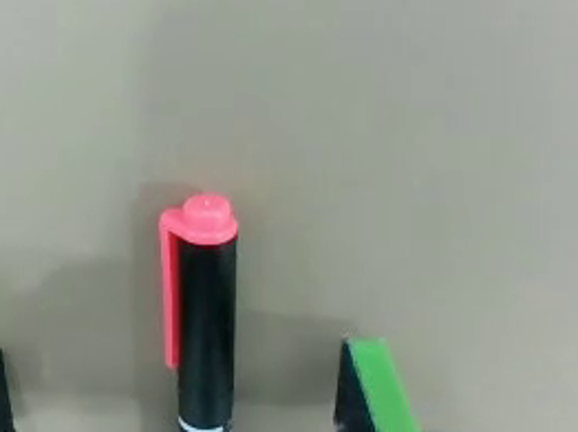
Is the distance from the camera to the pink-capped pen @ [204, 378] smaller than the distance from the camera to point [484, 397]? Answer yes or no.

Yes

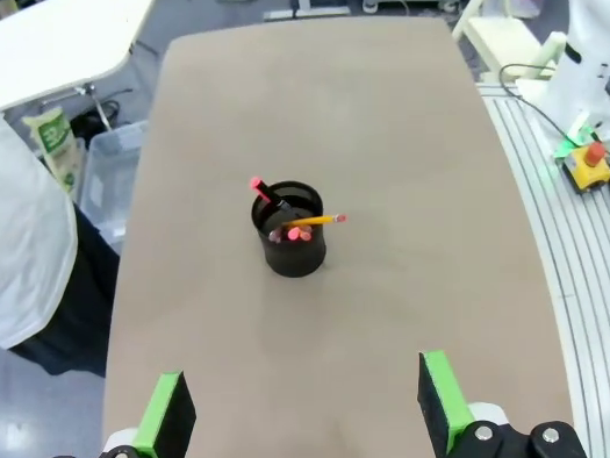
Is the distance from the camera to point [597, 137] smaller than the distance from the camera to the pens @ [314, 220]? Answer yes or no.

No

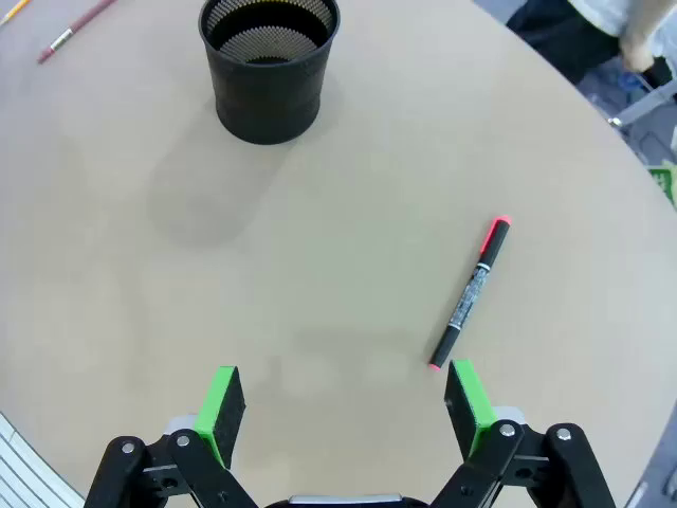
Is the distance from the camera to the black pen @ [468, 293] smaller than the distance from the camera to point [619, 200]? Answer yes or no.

Yes

